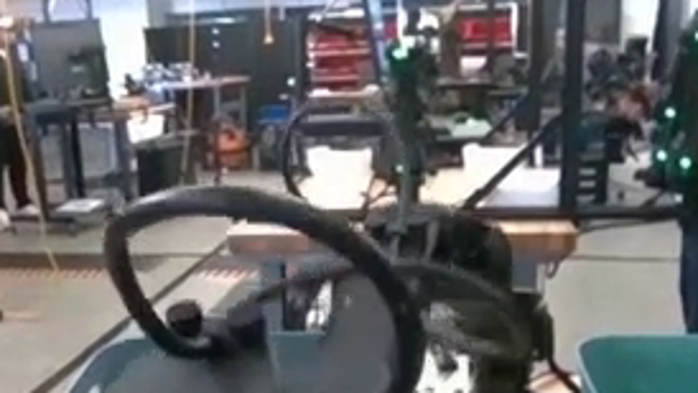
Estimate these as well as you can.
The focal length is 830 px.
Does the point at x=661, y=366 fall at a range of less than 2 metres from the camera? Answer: yes
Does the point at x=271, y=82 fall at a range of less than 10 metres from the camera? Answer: yes
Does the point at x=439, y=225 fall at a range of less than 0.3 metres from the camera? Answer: no
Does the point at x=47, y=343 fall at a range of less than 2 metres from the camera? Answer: no
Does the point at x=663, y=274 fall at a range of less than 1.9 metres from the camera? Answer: no
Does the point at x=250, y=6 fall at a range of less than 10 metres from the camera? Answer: yes
